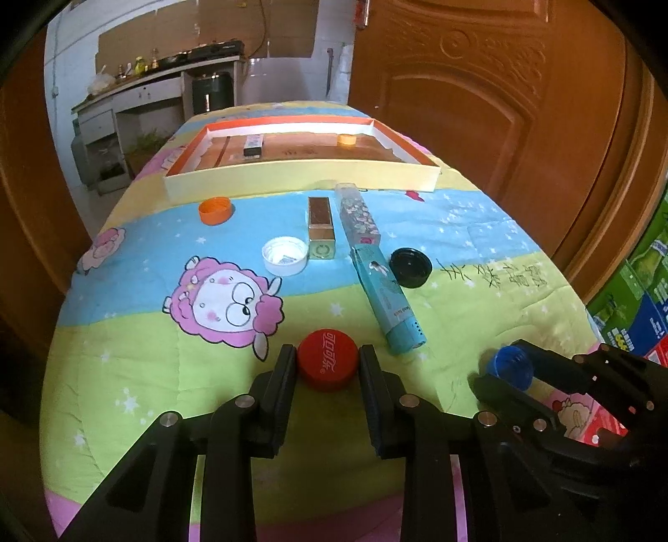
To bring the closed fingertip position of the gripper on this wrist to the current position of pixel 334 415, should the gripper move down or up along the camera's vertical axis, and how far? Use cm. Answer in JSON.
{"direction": "down", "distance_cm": 2.9}

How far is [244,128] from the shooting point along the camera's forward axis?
0.36 m

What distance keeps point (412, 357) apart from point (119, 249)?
25.2 centimetres

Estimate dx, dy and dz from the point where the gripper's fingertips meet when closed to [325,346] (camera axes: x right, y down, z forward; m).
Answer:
(-0.002, -0.006, -0.012)

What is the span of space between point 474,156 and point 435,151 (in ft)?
0.43

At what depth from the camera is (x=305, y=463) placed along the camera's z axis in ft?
0.32

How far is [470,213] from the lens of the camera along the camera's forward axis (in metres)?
0.26

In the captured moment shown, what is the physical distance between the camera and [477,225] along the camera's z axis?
24.5 centimetres

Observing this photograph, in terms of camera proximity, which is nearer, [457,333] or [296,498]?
[296,498]

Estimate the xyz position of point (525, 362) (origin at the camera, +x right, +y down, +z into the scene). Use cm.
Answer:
(11.5, 4.5, 11.4)

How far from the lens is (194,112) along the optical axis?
3.963ft

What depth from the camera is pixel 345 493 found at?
0.09m

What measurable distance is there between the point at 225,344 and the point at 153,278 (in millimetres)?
83

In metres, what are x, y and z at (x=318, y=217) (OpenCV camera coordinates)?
(-0.009, -0.052, 0.191)

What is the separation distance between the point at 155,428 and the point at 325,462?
7.5 centimetres

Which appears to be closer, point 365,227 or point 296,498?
point 296,498

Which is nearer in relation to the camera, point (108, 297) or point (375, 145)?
point (108, 297)

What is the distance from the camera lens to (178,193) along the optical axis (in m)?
0.21

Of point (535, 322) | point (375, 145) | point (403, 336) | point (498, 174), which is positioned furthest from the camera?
point (498, 174)

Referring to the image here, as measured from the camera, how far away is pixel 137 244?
0.18 metres

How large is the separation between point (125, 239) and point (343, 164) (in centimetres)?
22.6

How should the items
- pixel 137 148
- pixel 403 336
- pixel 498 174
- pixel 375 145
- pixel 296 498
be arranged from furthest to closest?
pixel 137 148 > pixel 498 174 > pixel 375 145 > pixel 403 336 > pixel 296 498

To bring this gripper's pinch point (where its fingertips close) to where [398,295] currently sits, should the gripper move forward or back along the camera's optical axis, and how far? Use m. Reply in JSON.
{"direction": "forward", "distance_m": 0.025}

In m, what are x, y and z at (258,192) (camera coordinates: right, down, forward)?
(-0.071, -0.092, 0.237)

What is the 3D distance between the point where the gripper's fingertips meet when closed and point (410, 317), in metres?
0.05

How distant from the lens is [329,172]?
0.784 ft

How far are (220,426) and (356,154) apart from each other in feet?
1.15
